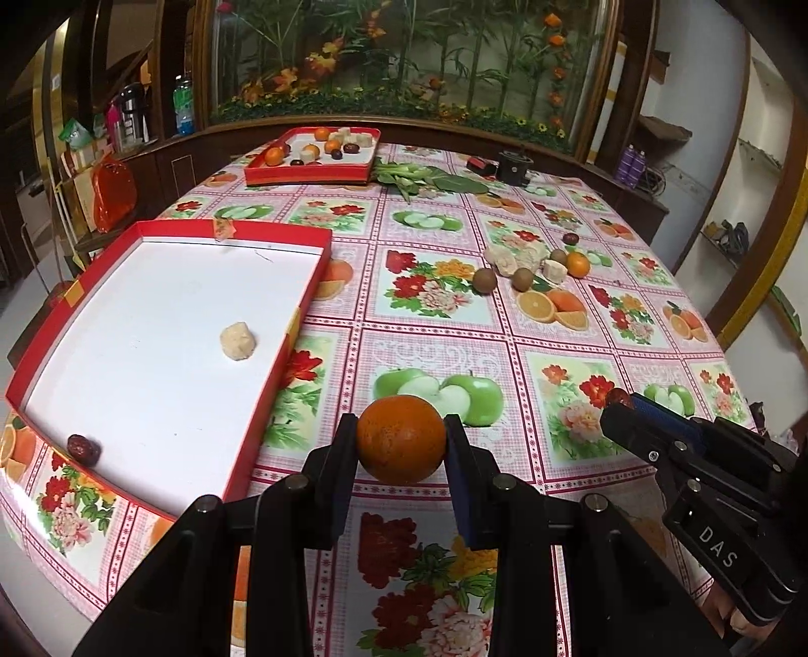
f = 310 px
Based on the photo, is the orange at pixel x=399, y=432 narrow enough to grip with fingers that open to 1 cm? (yes/no)
Answer:
No
The round brown fruit at pixel x=484, y=281 is the goal: which vertical direction on screen gets the orange at pixel x=399, y=432 there?
Answer:
Up
Is the orange at pixel x=399, y=432 farther from the camera or closer to it than the round brown fruit at pixel x=484, y=281?
Answer:
Closer
Horizontally, relative to the large red-rimmed tray at pixel x=141, y=336, is the orange at pixel x=399, y=432 left or right in the picture?
Answer:
Right
Suppose the orange at pixel x=399, y=432 doesn't move. Would the large red-rimmed tray at pixel x=141, y=336 have to travel farther from the camera or closer to the camera to reach it?
Answer:
Closer
From the camera's view, to reach the round brown fruit at pixel x=484, y=281, which way must the large red-rimmed tray at pixel x=141, y=336 travel horizontally?
Answer:
Right
